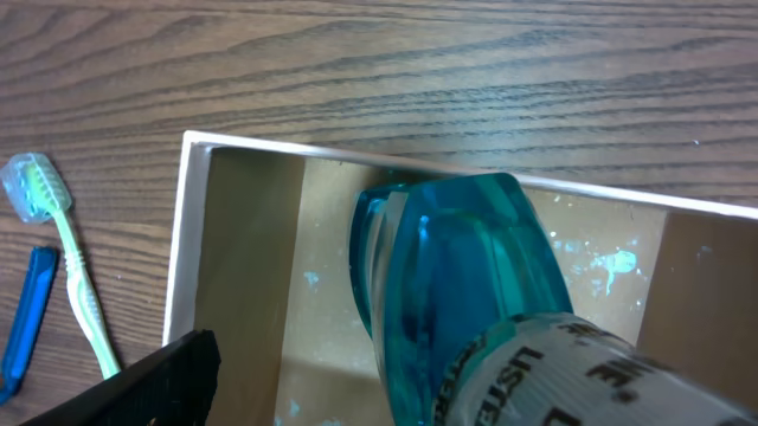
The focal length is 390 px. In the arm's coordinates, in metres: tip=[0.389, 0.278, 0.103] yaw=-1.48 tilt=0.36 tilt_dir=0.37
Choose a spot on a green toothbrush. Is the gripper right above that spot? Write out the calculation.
Green toothbrush: at (32, 182)
Where the gripper would land: (398, 260)
Error right in the image ≈ -0.205 m
Error up in the image ≈ 0.040 m
Image right, in the arm's axes = (cos(yaw), sin(yaw)) = (cos(-1.48), sin(-1.48)) = (0.091, -0.996)
Image up, in the arm's axes = (-sin(yaw), cos(yaw)) = (0.996, 0.091)
Move = error right · image right + error up · image up = -0.205 · (0.091, -0.996) + 0.040 · (0.996, 0.091) = (0.021, 0.208) m
Target = tip + move = (0.389, 0.278) + (0.021, 0.208) = (0.410, 0.486) m
Length of the move = √(0.021² + 0.208²) = 0.209 m
Lined up (within 0.02 m)? 0.209 ≥ 0.02, so no
